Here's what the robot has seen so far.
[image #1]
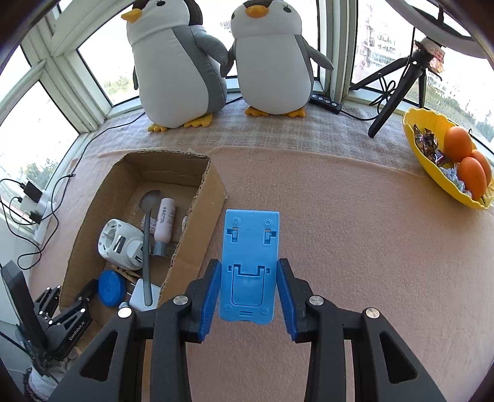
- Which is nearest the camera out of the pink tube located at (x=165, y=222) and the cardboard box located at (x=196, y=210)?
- The cardboard box.
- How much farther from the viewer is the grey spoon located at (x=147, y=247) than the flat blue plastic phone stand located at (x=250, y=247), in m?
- 0.067 m.
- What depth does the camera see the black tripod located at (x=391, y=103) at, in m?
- 0.192 m.
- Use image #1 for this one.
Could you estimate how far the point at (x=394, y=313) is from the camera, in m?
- 0.142 m.
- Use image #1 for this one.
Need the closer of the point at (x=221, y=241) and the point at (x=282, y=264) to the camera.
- The point at (x=282, y=264).
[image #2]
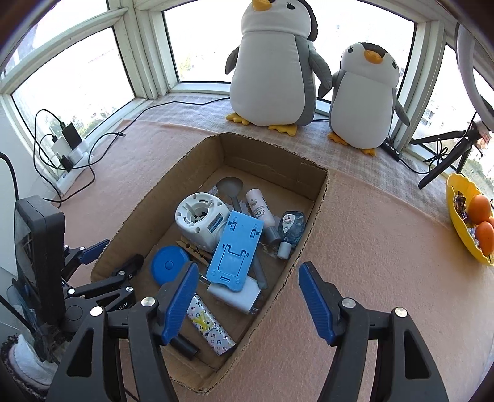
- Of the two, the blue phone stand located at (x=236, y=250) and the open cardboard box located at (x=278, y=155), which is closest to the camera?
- The blue phone stand.
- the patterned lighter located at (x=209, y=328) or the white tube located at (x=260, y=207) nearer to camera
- The patterned lighter.
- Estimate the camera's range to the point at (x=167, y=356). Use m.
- 0.158 m.
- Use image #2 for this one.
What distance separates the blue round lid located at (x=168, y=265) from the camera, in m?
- 0.197 m.
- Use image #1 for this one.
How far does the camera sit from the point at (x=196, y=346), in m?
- 0.164 m.
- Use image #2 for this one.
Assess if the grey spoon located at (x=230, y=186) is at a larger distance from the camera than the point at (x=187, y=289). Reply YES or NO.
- YES.
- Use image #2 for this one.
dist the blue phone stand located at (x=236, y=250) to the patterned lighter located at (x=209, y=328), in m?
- 0.084 m.
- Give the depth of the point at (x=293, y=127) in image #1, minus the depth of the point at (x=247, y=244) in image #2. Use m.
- 0.094 m.
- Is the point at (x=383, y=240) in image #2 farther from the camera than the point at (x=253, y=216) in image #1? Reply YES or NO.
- YES.
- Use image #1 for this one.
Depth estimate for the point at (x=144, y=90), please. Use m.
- 0.257 m.
